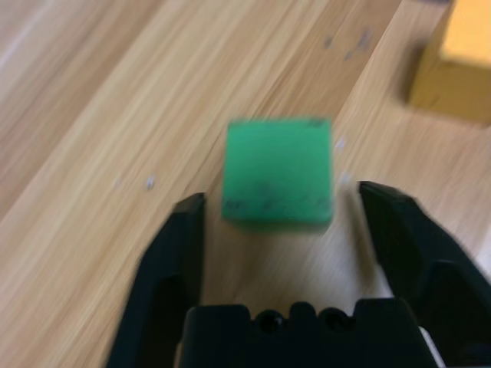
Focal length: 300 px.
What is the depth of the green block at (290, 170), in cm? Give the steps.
Real size ~ 4.1 cm
Endpoints: (224, 170), (331, 170)
Size in pixels = 331 - 224 = 107 px
Depth = focal length * real size / size in pixels = 300 * 4.1 / 107 = 11.5 cm
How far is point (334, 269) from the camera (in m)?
0.136
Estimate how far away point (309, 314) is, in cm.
6.2
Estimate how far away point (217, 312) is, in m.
0.064
